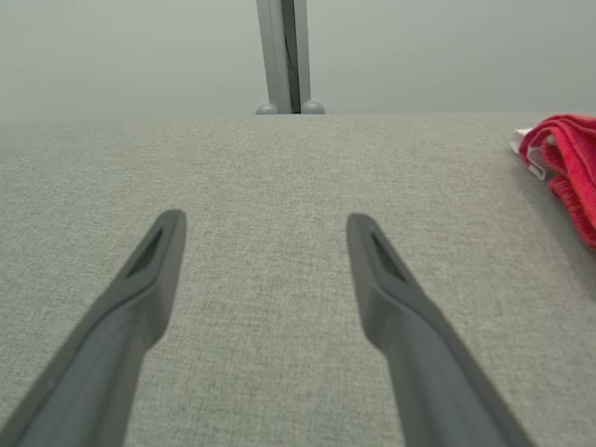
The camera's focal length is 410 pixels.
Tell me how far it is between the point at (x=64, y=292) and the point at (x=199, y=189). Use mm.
roughly 107 mm
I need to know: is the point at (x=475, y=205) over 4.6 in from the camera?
yes
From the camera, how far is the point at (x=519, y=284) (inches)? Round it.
roughly 8 in
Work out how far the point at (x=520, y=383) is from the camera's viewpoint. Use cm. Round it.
roughly 17 cm
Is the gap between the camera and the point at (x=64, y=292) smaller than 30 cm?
yes
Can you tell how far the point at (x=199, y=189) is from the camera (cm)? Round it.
roughly 28 cm
